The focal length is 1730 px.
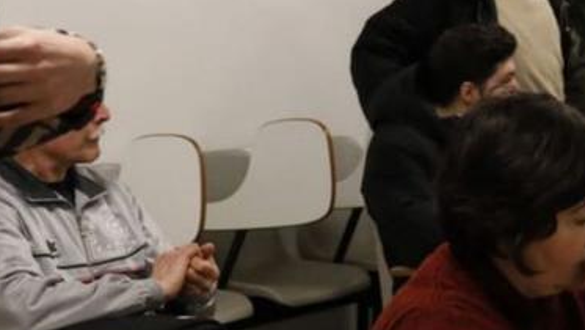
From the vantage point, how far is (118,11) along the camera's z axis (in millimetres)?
4860

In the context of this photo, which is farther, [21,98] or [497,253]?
[497,253]

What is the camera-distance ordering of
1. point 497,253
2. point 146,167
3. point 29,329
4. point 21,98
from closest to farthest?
point 21,98, point 497,253, point 29,329, point 146,167

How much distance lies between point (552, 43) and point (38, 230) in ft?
7.07

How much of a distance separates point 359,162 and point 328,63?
1.19 feet

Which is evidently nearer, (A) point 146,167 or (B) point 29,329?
(B) point 29,329

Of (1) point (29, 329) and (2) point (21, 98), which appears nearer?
(2) point (21, 98)

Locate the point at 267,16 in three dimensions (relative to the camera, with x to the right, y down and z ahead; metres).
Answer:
(-0.08, -0.46, 5.35)

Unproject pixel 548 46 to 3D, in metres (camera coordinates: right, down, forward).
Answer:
(0.74, -0.35, 5.00)

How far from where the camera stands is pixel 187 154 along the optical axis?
4.67 metres

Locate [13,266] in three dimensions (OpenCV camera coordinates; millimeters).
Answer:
(-508, 184, 3183)

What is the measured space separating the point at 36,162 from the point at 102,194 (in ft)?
0.60

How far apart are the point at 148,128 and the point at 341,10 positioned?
0.94 metres

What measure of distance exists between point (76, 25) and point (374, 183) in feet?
3.29

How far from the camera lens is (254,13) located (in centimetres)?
531

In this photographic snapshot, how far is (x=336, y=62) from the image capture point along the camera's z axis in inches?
221

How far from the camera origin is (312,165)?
508 centimetres

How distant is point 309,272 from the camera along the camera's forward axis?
5.18 m

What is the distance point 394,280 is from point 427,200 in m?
0.21

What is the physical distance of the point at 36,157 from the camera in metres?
3.37

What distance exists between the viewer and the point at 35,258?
327 cm

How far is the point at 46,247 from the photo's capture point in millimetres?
3316

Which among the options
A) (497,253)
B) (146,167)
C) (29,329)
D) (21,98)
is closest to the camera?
(21,98)
